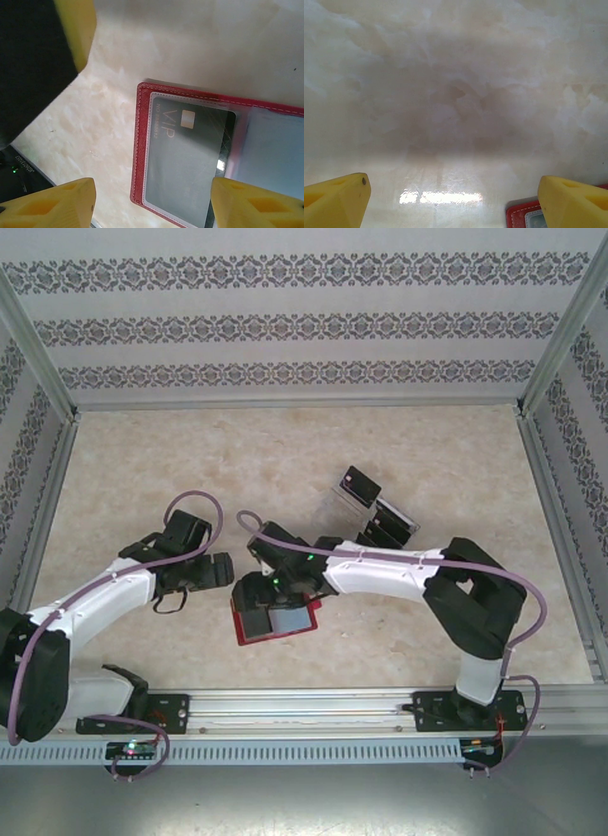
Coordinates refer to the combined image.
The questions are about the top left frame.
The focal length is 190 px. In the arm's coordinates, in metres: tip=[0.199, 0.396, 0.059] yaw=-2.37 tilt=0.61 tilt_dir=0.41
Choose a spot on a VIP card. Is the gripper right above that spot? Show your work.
VIP card: at (190, 161)
Spot straight below the gripper: (189, 152)
Offset right in the image: about 0.001 m
Offset up in the image: about -0.008 m
Image right, in the arm's axes = (cos(yaw), sin(yaw)) = (cos(-2.37), sin(-2.37)) = (-0.717, -0.697)
Image up, in the arm's axes = (-sin(yaw), cos(yaw)) = (0.697, -0.717)
Move = offset right * image right + offset up * image up = 0.001 * (-0.717, -0.697) + (-0.008) * (0.697, -0.717) = (-0.006, 0.005) m
Target = tip + move = (0.199, 0.396) + (-0.006, 0.005) = (0.193, 0.401) m
Length of the move = sqrt((-0.006)^2 + 0.005^2) = 0.008 m
Lined up (within 0.02 m)? 0.008 < 0.02, so yes
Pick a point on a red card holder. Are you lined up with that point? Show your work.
Red card holder: at (140, 157)
Spot straight below the gripper: (189, 152)
Offset right in the image: about -0.041 m
Offset up in the image: about -0.013 m
Image right, in the arm's axes = (cos(yaw), sin(yaw)) = (cos(-2.37), sin(-2.37)) = (-0.717, -0.697)
Image up, in the arm's axes = (-sin(yaw), cos(yaw)) = (0.697, -0.717)
Move = offset right * image right + offset up * image up = -0.041 * (-0.717, -0.697) + (-0.013) * (0.697, -0.717) = (0.020, 0.038) m
Target = tip + move = (0.199, 0.396) + (0.020, 0.038) = (0.219, 0.434) m
Length of the move = sqrt(0.020^2 + 0.038^2) = 0.043 m
Lined up (within 0.02 m)? 0.043 >= 0.02, so no
